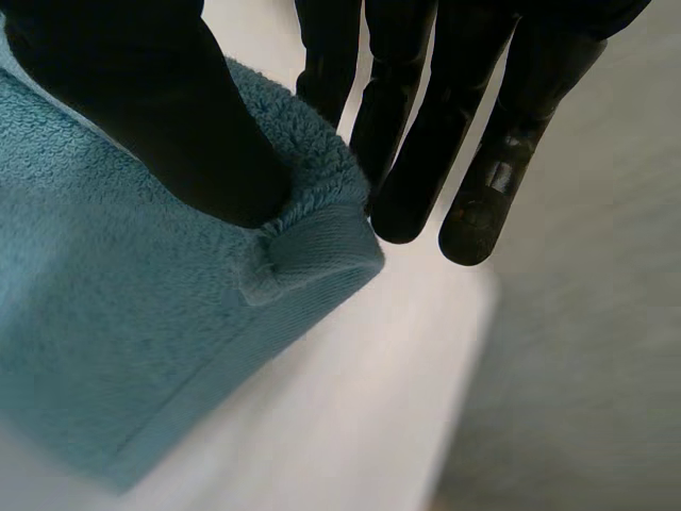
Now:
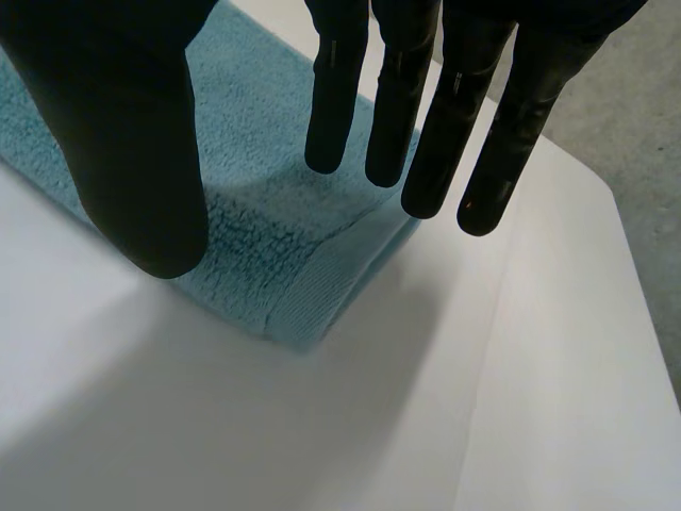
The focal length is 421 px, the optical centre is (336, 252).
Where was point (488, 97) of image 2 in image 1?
[459, 166]
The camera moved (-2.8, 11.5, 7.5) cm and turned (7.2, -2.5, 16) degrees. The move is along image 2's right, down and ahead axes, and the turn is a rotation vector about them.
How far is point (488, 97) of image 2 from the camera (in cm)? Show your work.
Same point in image 1: (459, 166)
Lens distortion: small
Corrected for the turn = (459, 166) rotated by (-7.2, 2.5, -16) degrees = (455, 186)
Shift in y = 186 − 97 = 89 px
Pixels from centre = 186 − 252 = -66 px
Depth = (focal length × move down − pixels from centre × move ahead) / shift = (421 × 11.5 − (-66) × 7.5) / 89 = (4841.5 − (-495)) / 89 = 5336.5 / 89 = 60.0 cm
